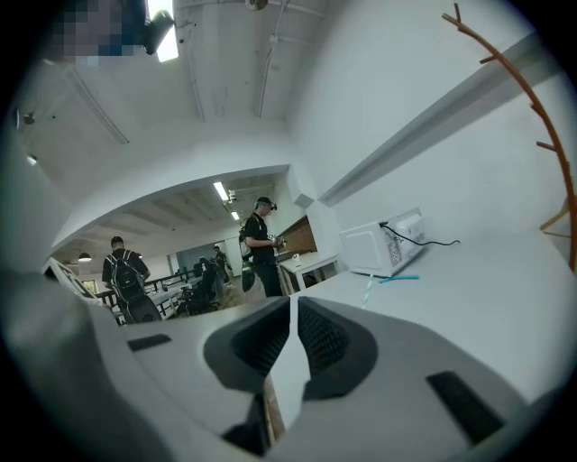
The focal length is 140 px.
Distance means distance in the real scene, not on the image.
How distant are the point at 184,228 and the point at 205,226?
956 millimetres

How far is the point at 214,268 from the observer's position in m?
2.776

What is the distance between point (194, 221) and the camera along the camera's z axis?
200.00 inches

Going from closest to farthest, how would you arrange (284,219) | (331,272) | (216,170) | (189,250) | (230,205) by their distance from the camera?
(216,170) → (331,272) → (284,219) → (230,205) → (189,250)

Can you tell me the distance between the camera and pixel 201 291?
227.0 centimetres

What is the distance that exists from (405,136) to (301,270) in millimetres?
1417

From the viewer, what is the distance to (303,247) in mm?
3322

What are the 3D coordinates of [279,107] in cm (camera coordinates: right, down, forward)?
(-19.9, -199.5, 174.4)

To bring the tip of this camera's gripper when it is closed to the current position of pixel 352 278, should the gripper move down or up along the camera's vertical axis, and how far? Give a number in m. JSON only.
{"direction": "down", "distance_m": 0.196}

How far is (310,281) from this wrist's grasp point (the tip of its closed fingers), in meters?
3.268

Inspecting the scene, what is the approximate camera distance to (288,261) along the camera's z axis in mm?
2022

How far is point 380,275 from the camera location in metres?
0.540

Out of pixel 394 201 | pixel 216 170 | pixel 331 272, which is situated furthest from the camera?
pixel 331 272

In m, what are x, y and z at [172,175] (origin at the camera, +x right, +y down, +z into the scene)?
(-1.605, -0.760, 1.420)

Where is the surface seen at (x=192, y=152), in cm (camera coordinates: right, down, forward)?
(-139.7, -111.3, 151.9)

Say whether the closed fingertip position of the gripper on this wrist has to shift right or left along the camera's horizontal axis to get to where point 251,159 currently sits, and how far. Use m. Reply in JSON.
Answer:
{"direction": "left", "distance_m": 0.544}

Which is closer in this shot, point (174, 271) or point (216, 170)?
point (216, 170)

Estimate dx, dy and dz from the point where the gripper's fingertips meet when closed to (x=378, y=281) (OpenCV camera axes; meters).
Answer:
(0.392, 0.170, 0.419)

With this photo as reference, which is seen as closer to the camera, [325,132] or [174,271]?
[325,132]

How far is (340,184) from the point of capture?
1383 millimetres

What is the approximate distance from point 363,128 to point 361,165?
30.3 centimetres

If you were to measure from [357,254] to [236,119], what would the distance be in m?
2.522

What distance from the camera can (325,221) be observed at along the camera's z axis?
5.819 feet

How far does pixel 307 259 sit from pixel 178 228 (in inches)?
232.92

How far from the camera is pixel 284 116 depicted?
1947 mm

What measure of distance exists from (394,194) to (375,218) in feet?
0.980

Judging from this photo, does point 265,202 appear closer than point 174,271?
Yes
